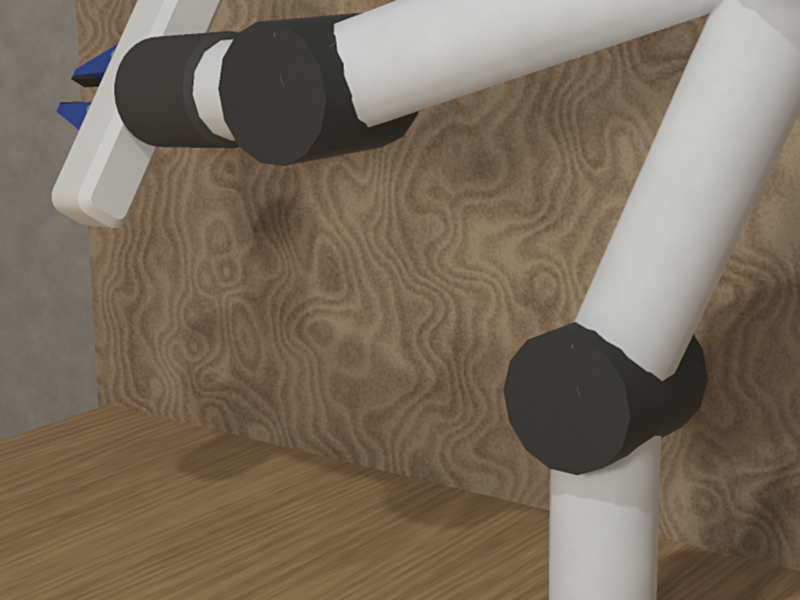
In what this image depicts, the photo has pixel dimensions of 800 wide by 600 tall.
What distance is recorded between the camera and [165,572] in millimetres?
936

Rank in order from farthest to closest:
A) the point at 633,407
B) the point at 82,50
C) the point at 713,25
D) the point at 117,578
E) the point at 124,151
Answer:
1. the point at 82,50
2. the point at 117,578
3. the point at 124,151
4. the point at 633,407
5. the point at 713,25

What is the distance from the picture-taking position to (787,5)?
638 mm

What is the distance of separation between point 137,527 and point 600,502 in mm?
370

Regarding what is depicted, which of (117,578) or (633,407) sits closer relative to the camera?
(633,407)

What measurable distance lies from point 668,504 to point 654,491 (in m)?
0.231

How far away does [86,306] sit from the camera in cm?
377.9

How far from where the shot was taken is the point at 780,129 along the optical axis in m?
0.668

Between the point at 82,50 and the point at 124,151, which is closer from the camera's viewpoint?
the point at 124,151

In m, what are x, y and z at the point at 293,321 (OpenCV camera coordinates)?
(-0.073, 0.015, 1.125)

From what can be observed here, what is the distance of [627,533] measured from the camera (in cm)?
74.3

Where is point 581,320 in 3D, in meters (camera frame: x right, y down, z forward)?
(0.081, 0.009, 0.730)

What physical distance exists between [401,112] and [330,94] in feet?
0.121

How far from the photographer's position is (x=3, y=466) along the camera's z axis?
44.01 inches

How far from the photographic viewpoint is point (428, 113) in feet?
3.355

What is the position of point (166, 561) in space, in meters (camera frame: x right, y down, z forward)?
(-0.136, 0.153, 0.952)

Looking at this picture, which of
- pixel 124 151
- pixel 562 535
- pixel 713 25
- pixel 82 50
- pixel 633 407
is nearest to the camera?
pixel 713 25

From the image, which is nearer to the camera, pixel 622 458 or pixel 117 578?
pixel 622 458

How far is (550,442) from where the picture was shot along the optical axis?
733 millimetres

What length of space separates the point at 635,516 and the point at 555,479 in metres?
0.040

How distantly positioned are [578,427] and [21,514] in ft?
1.472

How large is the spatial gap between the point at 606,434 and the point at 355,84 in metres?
0.191

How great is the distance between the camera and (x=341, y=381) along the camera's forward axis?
110.9 cm
